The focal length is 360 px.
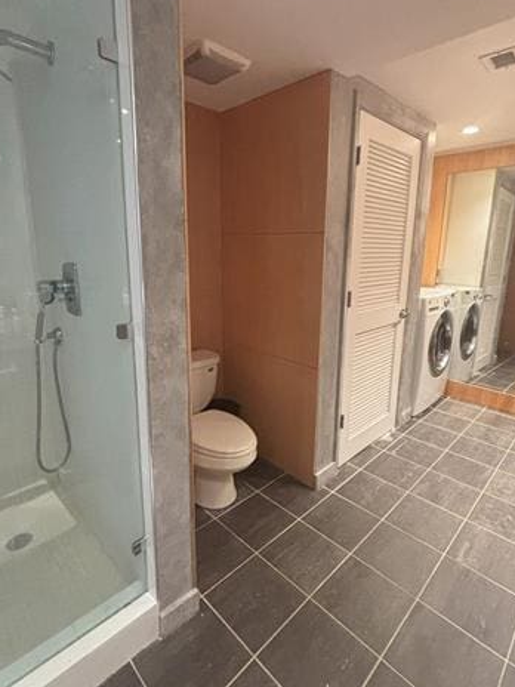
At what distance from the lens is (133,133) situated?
3.23ft

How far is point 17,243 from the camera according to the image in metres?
1.72

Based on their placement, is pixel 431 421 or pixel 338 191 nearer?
pixel 338 191

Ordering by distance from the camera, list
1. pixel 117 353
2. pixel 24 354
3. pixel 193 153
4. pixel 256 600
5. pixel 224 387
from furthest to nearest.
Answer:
pixel 224 387, pixel 193 153, pixel 24 354, pixel 256 600, pixel 117 353

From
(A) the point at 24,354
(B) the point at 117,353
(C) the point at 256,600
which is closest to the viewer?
(B) the point at 117,353

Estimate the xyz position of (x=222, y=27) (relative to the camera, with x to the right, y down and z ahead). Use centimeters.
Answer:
(-14, -126, 137)

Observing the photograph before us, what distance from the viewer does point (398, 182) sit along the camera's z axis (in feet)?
7.16

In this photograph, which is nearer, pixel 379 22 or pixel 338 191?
pixel 379 22

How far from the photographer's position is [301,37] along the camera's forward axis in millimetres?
1422

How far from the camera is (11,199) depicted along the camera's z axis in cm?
169

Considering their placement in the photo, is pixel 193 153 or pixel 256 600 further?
pixel 193 153

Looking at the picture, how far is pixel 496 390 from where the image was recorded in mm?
3207

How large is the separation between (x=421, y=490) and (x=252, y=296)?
1538 mm

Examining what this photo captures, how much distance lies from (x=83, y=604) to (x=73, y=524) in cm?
44

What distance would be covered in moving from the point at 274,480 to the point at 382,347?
113 cm

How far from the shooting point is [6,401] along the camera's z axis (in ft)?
6.03

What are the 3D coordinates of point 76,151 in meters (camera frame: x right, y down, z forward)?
(-0.64, -0.68, 1.24)

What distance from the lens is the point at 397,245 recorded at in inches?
91.1

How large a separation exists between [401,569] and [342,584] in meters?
0.29

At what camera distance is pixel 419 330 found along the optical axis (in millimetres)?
2800

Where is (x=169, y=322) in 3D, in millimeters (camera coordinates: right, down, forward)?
(-281, -73, 1158)

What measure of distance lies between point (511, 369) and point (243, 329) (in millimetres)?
2518

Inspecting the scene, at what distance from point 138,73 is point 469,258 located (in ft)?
10.6
